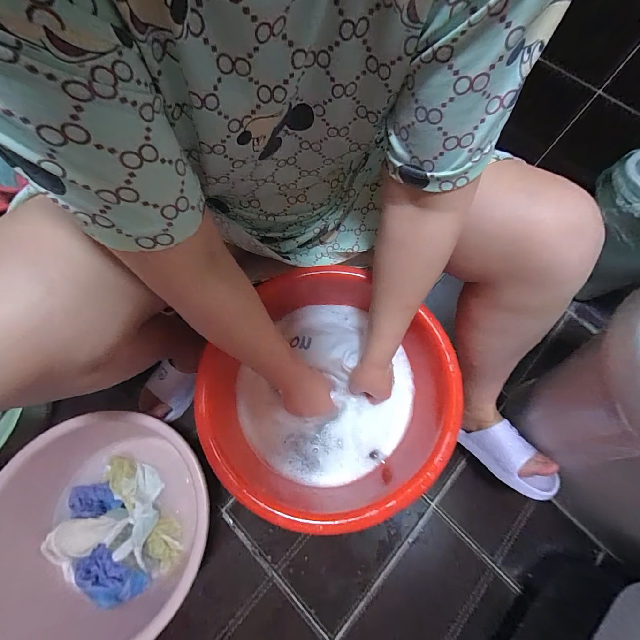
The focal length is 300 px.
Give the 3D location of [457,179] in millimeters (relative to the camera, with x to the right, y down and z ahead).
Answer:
(124, -127, 272)

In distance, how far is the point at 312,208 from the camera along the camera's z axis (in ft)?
1.397

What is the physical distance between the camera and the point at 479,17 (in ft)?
0.614

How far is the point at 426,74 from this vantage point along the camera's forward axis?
22.7 centimetres

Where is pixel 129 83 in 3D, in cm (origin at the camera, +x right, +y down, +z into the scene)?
(-11.2, -13.9, 17.6)

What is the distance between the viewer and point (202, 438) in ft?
1.221

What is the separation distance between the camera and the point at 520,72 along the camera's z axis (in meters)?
0.215

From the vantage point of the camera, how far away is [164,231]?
0.229 metres

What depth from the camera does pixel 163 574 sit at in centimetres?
53.4

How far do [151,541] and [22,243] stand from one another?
537mm

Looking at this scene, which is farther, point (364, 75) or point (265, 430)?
point (265, 430)

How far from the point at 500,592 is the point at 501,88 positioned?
81.6cm

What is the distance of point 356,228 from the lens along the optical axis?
17.65 inches

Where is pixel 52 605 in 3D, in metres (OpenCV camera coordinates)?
(-0.451, 0.482, 0.505)

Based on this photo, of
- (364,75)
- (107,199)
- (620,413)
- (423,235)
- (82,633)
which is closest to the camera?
(107,199)

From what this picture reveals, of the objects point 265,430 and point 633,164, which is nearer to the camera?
point 265,430

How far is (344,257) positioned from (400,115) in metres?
0.221

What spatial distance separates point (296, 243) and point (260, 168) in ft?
0.494

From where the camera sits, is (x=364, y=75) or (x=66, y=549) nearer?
(x=364, y=75)

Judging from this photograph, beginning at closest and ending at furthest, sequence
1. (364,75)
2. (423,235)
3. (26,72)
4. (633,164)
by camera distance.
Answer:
(26,72)
(364,75)
(423,235)
(633,164)

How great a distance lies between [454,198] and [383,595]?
76.2 cm

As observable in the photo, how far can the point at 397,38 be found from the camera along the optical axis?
0.212m

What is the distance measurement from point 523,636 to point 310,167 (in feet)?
2.767
